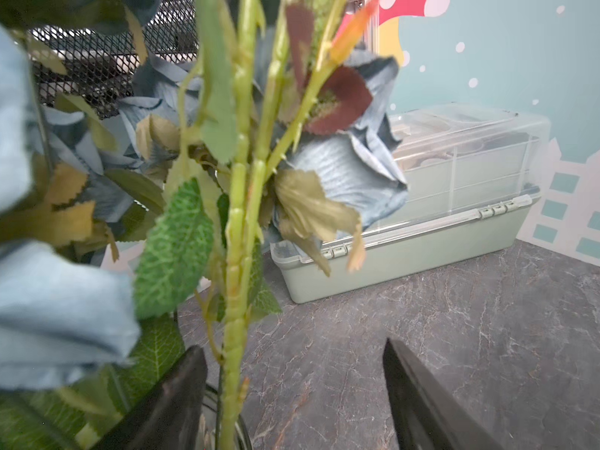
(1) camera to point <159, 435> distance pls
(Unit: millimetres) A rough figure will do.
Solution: 65 millimeters
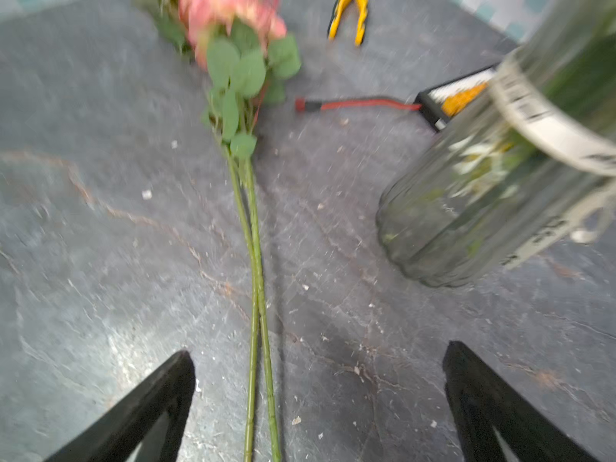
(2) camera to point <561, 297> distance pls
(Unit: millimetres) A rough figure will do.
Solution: 238 millimeters
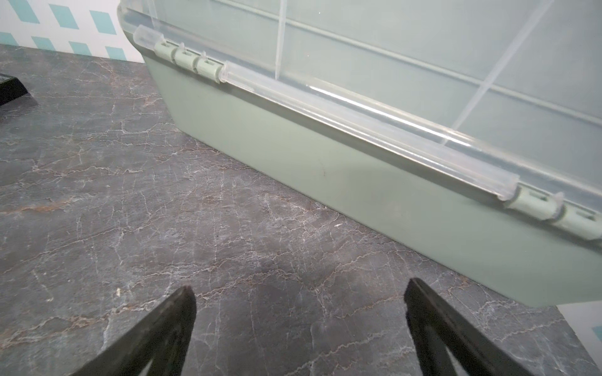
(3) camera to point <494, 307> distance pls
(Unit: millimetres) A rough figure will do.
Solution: 183 millimeters
